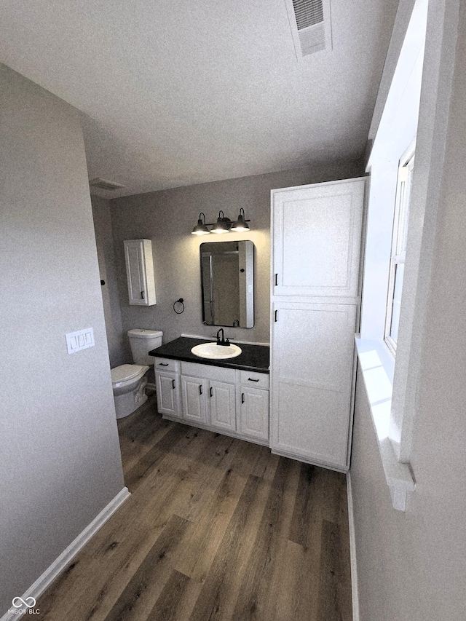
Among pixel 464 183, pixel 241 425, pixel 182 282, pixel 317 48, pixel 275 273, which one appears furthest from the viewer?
pixel 182 282

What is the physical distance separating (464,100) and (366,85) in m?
1.19

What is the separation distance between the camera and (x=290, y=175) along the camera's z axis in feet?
7.39

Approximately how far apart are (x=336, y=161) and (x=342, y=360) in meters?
1.65

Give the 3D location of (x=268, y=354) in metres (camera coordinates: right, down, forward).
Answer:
(0.34, 0.42, 2.40)

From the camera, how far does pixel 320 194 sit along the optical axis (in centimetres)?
170

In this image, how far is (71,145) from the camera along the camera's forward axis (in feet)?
4.47

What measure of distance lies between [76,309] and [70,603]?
1.46 meters

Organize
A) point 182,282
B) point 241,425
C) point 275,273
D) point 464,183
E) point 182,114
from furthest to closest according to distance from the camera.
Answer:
point 182,282 > point 241,425 > point 275,273 > point 182,114 > point 464,183

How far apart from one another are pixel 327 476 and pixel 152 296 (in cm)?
249

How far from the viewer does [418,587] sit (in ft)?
1.55

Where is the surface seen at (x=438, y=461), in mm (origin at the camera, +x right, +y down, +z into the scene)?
(343, 251, 416)

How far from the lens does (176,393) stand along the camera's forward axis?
2529 mm

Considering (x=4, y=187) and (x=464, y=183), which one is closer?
(x=464, y=183)

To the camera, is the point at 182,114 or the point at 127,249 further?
the point at 127,249

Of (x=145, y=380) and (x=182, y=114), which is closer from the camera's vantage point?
(x=182, y=114)

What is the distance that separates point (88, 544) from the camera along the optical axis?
4.86 feet

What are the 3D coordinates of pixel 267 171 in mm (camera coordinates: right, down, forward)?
(318, -1280, 2297)

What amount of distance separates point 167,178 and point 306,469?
288 cm

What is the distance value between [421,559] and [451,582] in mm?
160

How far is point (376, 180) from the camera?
1.49 meters

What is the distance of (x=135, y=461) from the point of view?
2.13 metres

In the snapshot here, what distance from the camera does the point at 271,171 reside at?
2297mm
